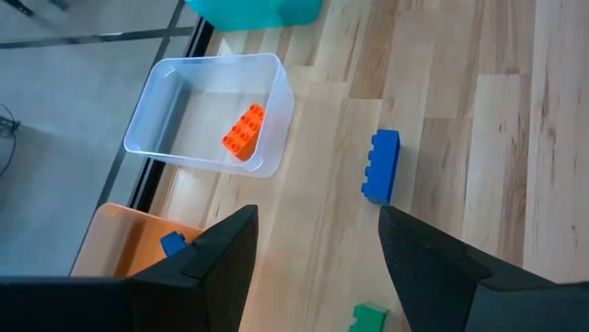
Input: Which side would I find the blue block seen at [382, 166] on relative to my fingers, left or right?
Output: right
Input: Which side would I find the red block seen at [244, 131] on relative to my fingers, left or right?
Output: left
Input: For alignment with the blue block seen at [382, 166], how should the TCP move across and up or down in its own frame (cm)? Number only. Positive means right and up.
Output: [6.6, -3.4]
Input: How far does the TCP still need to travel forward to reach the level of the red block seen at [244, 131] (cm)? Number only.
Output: 24.6
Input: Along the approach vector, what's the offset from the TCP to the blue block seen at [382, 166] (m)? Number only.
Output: 0.156
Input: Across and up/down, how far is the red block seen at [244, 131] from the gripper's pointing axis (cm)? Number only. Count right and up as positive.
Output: [-7.2, -2.3]
